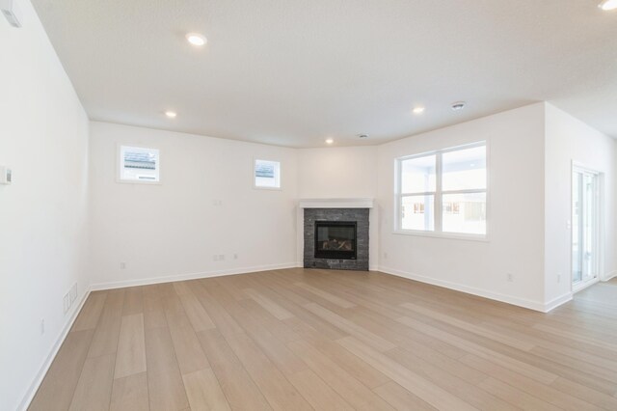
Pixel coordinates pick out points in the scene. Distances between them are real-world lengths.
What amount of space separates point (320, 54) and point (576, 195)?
4.87 m

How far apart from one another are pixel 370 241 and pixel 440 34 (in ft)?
14.4

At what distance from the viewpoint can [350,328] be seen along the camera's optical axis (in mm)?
3094

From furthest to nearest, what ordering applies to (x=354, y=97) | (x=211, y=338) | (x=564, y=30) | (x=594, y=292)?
(x=594, y=292) → (x=354, y=97) → (x=211, y=338) → (x=564, y=30)

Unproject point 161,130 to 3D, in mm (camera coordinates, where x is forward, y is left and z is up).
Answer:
(5070, 2620, 1332)

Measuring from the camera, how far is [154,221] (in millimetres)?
4992

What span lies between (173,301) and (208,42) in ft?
10.9

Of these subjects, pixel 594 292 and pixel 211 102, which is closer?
pixel 211 102

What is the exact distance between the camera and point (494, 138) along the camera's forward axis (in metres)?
4.16

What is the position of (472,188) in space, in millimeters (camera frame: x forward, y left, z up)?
(4543, -2625, 269)

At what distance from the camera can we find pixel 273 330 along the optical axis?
3061 millimetres

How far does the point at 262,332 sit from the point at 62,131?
113 inches

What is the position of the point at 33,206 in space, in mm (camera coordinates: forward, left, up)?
(2090, 2022, -11)

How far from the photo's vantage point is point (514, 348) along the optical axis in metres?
2.65

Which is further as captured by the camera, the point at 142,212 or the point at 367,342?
the point at 142,212

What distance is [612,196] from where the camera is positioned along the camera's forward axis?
540cm

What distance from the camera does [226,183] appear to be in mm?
5676

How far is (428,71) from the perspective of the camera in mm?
2887

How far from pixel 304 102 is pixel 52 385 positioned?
143 inches

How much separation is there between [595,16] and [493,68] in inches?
31.5

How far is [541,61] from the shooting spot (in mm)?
2678

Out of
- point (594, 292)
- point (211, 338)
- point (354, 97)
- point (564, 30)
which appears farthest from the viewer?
point (594, 292)

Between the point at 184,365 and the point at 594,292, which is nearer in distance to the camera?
the point at 184,365
